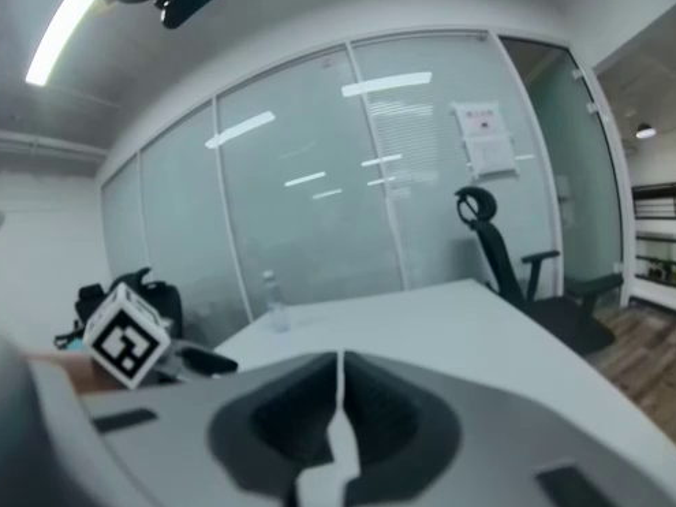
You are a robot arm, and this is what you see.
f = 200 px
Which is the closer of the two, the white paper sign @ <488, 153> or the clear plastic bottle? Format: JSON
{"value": "clear plastic bottle"}
